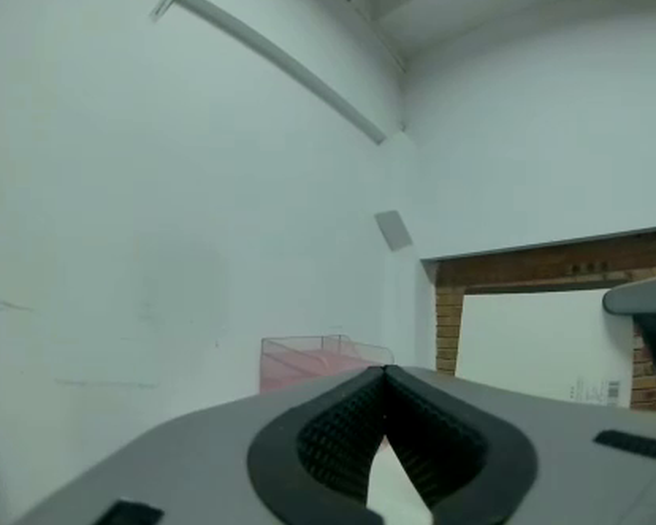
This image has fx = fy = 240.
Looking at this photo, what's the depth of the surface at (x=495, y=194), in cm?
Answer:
89.6cm
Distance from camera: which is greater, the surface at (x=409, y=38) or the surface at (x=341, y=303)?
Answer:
the surface at (x=409, y=38)
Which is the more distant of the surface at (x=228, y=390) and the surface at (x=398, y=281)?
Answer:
the surface at (x=398, y=281)
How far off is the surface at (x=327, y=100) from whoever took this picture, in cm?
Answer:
102.5cm
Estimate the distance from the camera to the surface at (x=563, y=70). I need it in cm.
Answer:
63.8cm
